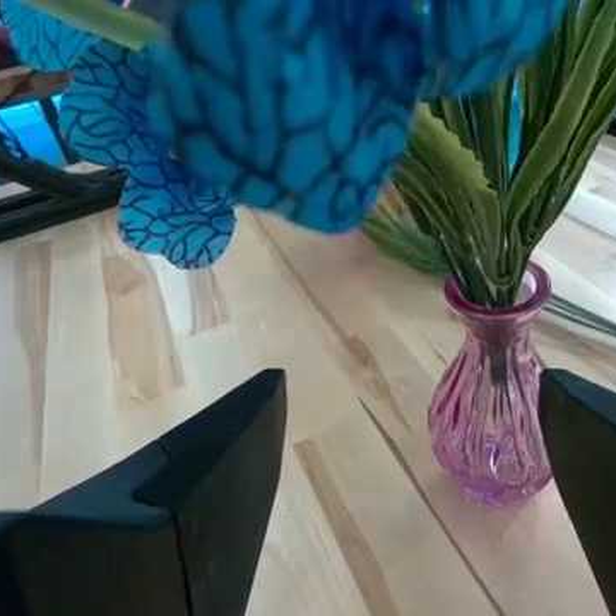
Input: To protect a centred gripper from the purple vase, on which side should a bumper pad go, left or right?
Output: right
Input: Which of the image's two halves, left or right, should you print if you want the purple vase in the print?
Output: right
